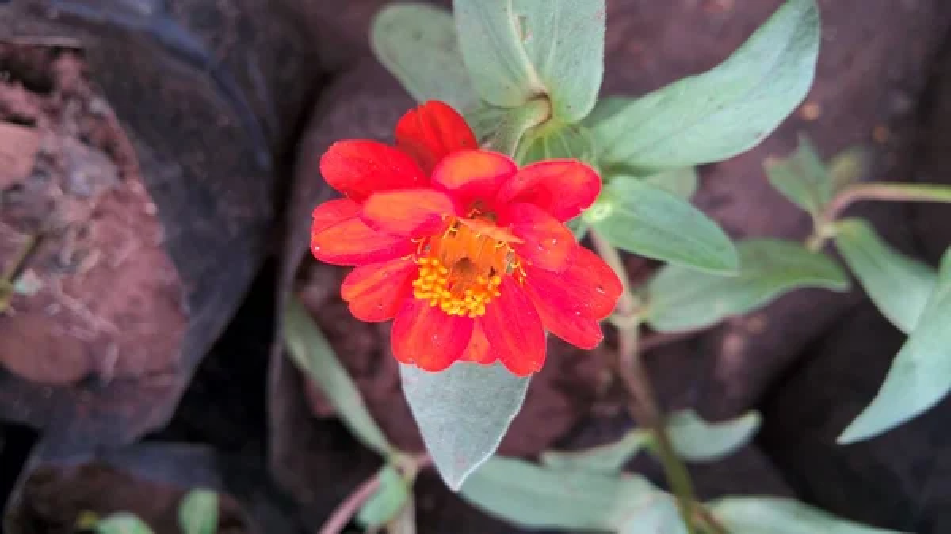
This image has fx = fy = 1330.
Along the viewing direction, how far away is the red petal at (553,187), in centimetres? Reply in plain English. The red petal at (553,187) has a depth from the camera of 18.1 cm.
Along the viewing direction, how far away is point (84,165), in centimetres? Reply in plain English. Point (84,165) has a depth from the camera of 25.8 cm.
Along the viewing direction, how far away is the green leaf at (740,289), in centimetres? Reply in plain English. The green leaf at (740,289) has a depth from the camera of 27.4 cm.
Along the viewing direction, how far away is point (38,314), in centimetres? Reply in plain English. Point (38,314) has a depth from the camera of 27.3 cm.
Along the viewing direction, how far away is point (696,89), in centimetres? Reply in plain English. Point (696,89) has a depth from the camera of 21.1 cm.
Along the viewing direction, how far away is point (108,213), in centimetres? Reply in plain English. Point (108,213) has a depth from the camera of 26.5 cm.
